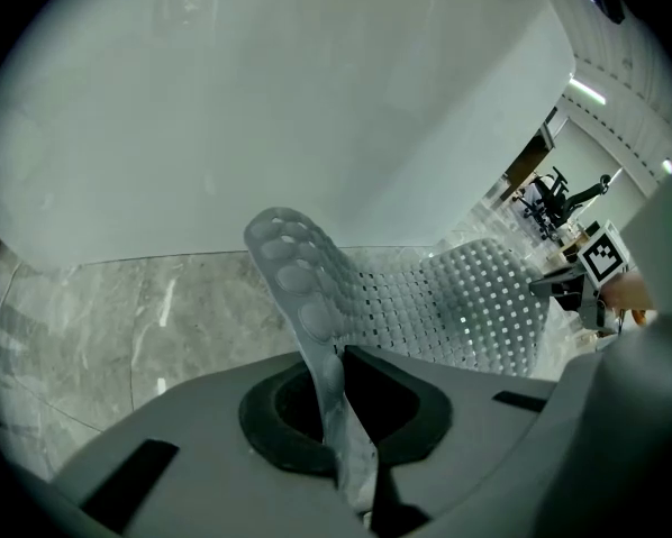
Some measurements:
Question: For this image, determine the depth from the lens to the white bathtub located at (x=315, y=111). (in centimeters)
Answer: 13.5

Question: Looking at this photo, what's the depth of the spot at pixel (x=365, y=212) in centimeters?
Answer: 29.5

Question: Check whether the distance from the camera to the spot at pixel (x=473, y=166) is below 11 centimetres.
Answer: Nope

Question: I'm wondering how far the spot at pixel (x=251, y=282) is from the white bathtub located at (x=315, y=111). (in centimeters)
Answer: 27.1

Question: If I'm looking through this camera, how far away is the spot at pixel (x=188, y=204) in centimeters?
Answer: 18.8

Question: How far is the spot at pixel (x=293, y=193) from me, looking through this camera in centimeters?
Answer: 22.7

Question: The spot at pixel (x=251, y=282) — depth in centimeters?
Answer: 28.4

